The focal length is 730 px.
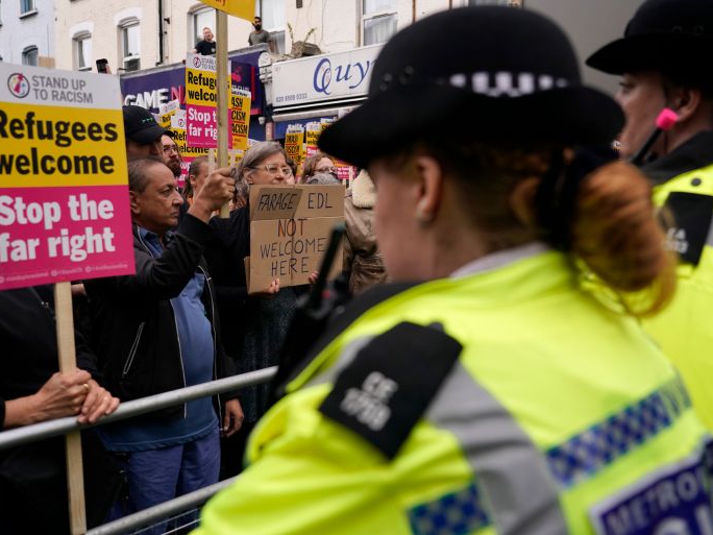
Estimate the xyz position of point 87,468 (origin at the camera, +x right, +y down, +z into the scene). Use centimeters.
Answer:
(-90, 67, 242)

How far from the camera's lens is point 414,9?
13241 mm

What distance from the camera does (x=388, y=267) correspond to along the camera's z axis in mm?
1075

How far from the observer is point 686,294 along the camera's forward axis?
1430mm

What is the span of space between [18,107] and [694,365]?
2048 millimetres

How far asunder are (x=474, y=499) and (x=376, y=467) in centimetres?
11

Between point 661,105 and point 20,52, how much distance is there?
2536 centimetres

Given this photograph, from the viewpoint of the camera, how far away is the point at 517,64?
3.09ft

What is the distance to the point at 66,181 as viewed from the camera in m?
2.41

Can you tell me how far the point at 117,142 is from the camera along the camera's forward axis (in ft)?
8.40

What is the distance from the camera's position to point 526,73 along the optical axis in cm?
94

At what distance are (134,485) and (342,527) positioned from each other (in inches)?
92.4

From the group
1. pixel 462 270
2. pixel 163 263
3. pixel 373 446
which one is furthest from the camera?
pixel 163 263

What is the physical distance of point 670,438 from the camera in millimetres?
976

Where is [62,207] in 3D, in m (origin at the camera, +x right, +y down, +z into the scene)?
(-0.97, -0.20, 2.39)

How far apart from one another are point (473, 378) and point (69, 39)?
24.2 meters

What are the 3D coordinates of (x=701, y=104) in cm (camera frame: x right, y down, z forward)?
(78, -37, 166)

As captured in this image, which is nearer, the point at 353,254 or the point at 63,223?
the point at 63,223

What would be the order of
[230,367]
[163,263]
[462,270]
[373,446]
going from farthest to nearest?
1. [230,367]
2. [163,263]
3. [462,270]
4. [373,446]

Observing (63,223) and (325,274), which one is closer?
(325,274)

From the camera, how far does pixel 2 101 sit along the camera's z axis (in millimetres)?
2232

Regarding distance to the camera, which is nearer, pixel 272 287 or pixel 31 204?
pixel 31 204

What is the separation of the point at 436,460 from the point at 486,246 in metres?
0.31
